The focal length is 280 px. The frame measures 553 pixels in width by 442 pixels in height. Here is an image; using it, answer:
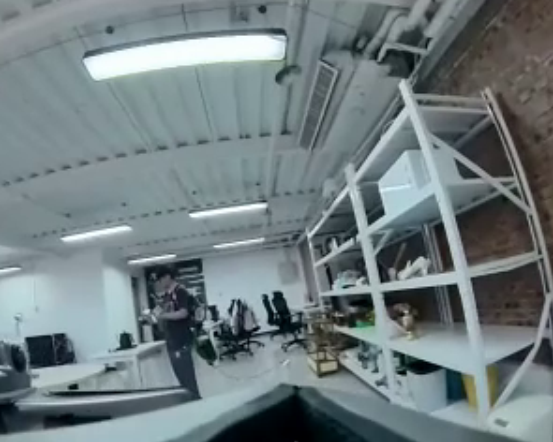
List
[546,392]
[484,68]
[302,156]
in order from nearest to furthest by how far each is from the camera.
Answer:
[546,392] → [484,68] → [302,156]

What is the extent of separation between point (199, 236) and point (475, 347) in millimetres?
4896

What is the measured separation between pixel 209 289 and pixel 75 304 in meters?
2.64

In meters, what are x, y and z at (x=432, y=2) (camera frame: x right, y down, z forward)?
(0.922, -1.378, 1.371)

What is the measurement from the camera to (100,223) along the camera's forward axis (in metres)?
4.76

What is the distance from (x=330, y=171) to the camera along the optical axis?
442.8cm

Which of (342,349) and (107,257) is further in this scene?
(107,257)

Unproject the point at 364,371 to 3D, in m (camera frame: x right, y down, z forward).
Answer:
(0.843, 1.461, 2.414)

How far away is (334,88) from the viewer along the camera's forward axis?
2230mm

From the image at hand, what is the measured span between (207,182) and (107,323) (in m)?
3.25

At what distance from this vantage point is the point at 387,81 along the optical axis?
6.706ft

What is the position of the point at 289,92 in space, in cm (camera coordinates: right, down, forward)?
(11.2, -122.4, 258.1)

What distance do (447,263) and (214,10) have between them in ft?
8.06

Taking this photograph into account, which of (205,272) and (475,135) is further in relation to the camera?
(205,272)

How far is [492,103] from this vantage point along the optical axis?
1298 millimetres

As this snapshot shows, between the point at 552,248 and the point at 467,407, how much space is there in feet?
3.38

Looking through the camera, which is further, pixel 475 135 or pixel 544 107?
pixel 475 135

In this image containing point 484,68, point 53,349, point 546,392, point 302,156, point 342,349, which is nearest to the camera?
point 546,392

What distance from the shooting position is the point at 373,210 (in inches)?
120.06

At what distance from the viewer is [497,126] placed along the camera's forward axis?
128.1 centimetres

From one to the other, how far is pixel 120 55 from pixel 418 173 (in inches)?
69.87

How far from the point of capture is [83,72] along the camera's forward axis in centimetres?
184.9

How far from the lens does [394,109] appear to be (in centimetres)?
228.1
